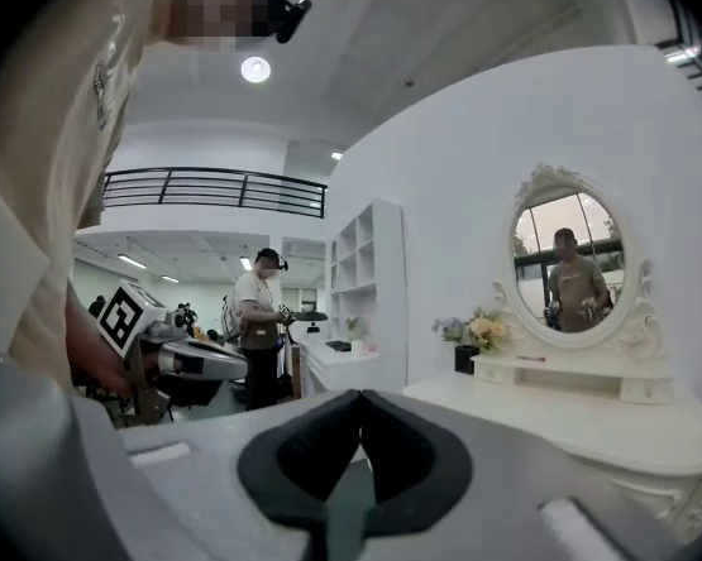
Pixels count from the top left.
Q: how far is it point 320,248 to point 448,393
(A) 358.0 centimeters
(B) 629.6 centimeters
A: (A) 358.0 centimeters
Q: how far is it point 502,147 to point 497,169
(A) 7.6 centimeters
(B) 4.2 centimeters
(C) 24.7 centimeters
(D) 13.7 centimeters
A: (D) 13.7 centimeters
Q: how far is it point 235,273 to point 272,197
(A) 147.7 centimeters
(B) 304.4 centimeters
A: (B) 304.4 centimeters
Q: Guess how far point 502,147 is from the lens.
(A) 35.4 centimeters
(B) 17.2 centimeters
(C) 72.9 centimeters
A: (C) 72.9 centimeters
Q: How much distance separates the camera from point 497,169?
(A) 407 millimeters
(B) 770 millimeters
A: (B) 770 millimeters
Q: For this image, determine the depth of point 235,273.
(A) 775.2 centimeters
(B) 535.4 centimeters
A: (B) 535.4 centimeters
